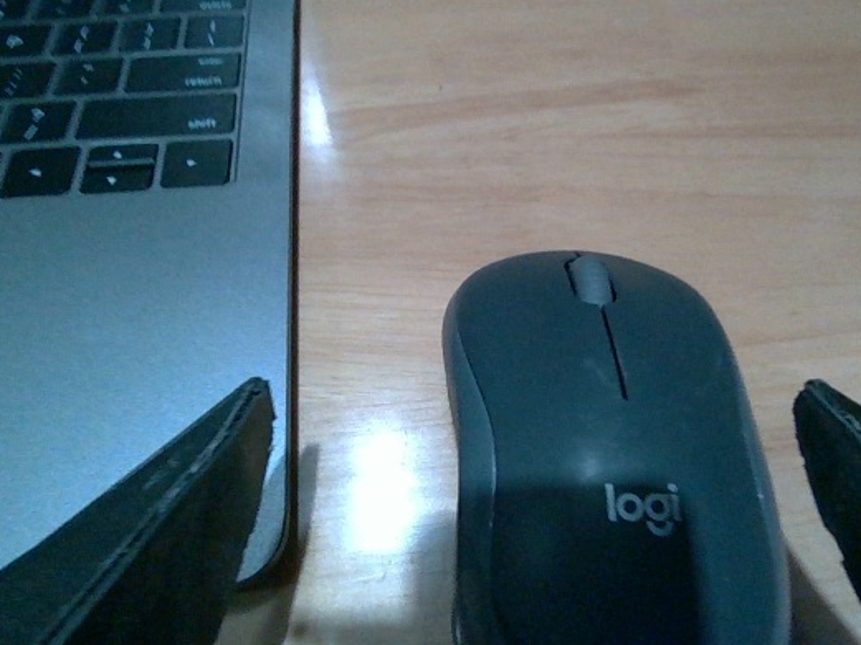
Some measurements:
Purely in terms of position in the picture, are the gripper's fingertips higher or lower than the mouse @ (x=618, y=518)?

higher

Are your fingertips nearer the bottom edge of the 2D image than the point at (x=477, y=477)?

no

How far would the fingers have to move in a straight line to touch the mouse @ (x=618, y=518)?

2.1 cm

